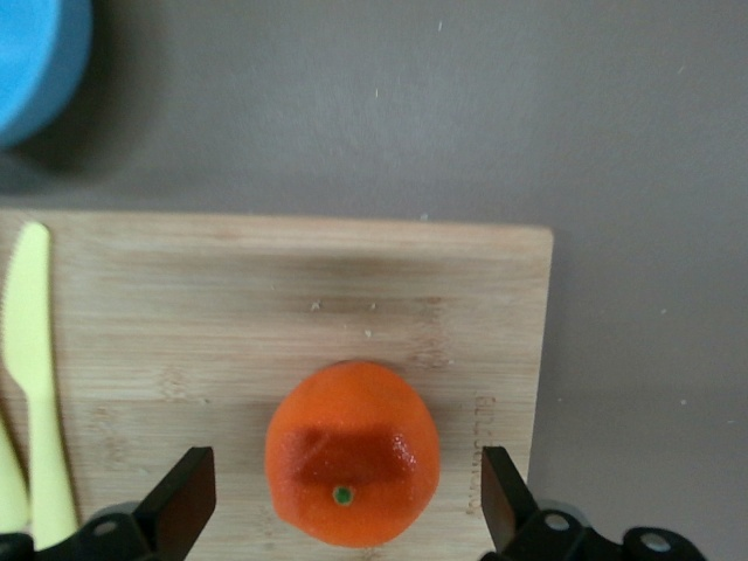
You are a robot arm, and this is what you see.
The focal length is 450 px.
- Up/down (gripper camera) from the gripper axis to the wooden cutting board at 235,303: up
- required lateral move for the wooden cutting board at 235,303: left
- vertical aim offset for the yellow knife at 30,350, gripper frame (centimeters; positive means down): -2.8
- distance from fingertips to the orange at 352,457 (centimeters): 0.7
